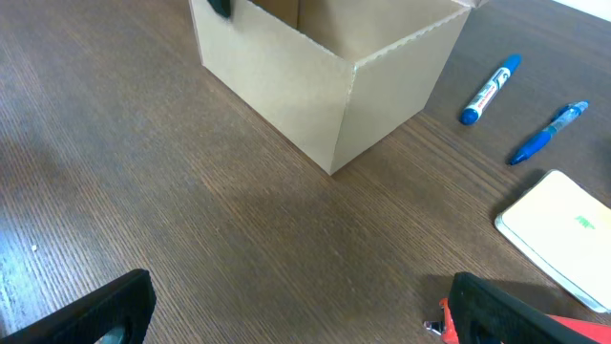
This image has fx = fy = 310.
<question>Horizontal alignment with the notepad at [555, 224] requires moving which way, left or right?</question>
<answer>Right, I think.</answer>
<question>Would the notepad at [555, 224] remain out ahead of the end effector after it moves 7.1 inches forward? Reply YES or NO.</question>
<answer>NO</answer>
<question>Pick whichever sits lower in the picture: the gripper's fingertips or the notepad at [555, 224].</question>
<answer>In the picture, the gripper's fingertips appear lower than the notepad at [555, 224].</answer>
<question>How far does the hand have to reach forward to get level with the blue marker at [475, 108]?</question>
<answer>21.9 centimeters or so.</answer>
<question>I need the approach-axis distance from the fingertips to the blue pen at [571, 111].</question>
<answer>23.2 centimeters along the approach axis.</answer>
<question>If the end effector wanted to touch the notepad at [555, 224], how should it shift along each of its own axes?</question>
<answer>Go 18.3 centimeters right, 5.6 centimeters down and 11.7 centimeters forward.</answer>
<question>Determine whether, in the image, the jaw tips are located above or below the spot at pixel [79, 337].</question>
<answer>The jaw tips appear above the spot at pixel [79, 337] in the image.</answer>
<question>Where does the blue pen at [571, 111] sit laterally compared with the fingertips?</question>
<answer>That's 26.5 centimeters right.</answer>
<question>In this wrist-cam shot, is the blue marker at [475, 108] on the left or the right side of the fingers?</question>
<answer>I'm going with right.</answer>
